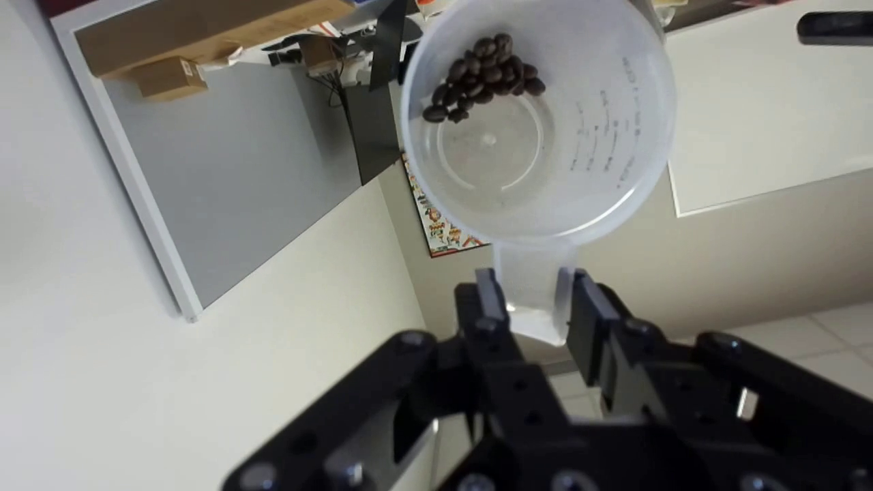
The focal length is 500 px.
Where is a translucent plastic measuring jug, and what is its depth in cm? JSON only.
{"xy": [537, 172], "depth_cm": 19.6}
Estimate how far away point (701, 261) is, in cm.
307.8
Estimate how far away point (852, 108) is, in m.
2.54
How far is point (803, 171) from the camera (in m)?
2.69
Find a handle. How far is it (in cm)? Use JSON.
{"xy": [535, 268], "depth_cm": 16.5}
